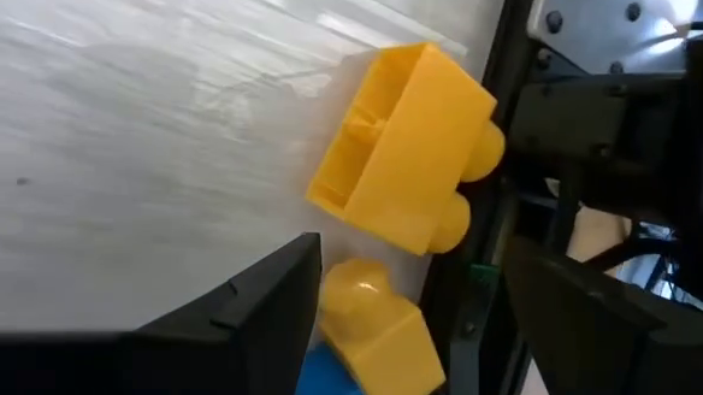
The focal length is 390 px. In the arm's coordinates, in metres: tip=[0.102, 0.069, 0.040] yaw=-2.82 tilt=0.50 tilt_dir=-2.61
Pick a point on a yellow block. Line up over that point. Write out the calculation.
Yellow block: at (419, 139)
Where the gripper would land: (373, 218)
Offset right in the image ≈ 0.019 m
Offset up in the image ≈ 0.026 m
Image right, in the arm's axes = (cos(yaw), sin(yaw)) = (cos(-2.82), sin(-2.82)) = (-0.949, -0.316)
Image up, in the arm's axes = (-sin(yaw), cos(yaw)) = (0.316, -0.949)
Move = offset right · image right + offset up · image up = 0.019 · (-0.949, -0.316) + 0.026 · (0.316, -0.949) = (-0.010, -0.031) m
Goal = tip + move = (0.102, 0.069) + (-0.010, -0.031) = (0.092, 0.038) m
Distance to move = √((-0.010)² + (-0.031)²) = 0.033 m
Lined up to begin with (within 0.02 m)? 0.033 ≥ 0.02, so no
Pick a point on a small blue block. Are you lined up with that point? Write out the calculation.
Small blue block: at (325, 382)
Where the gripper would land: (373, 218)
Offset right in the image ≈ -0.018 m
Offset up in the image ≈ -0.063 m
Image right, in the arm's axes = (cos(yaw), sin(yaw)) = (cos(-2.82), sin(-2.82)) = (-0.949, -0.316)
Image up, in the arm's axes = (-sin(yaw), cos(yaw)) = (0.316, -0.949)
Move = offset right · image right + offset up · image up = -0.018 · (-0.949, -0.316) + (-0.063) · (0.316, -0.949) = (-0.003, 0.065) m
Goal = tip + move = (0.102, 0.069) + (-0.003, 0.065) = (0.099, 0.134) m
Distance to move = √((-0.003)² + 0.065²) = 0.065 m
Lined up (within 0.02 m)? 0.065 ≥ 0.02, so no
